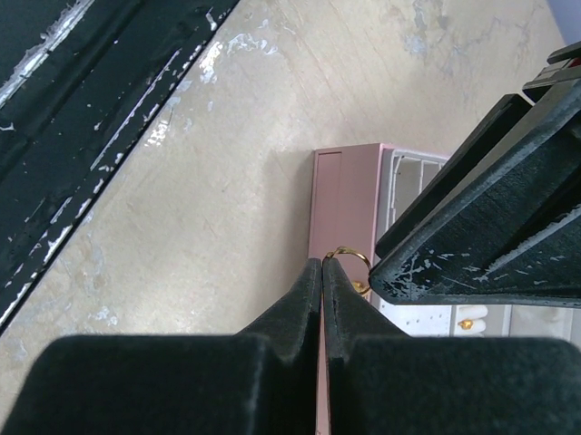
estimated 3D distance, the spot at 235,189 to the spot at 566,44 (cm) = 59.7
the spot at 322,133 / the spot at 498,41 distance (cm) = 28.5
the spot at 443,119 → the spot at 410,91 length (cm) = 5.6
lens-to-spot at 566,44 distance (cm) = 57.2
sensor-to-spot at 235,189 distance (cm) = 29.2
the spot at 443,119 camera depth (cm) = 40.4
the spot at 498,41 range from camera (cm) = 44.5
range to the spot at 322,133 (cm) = 32.7
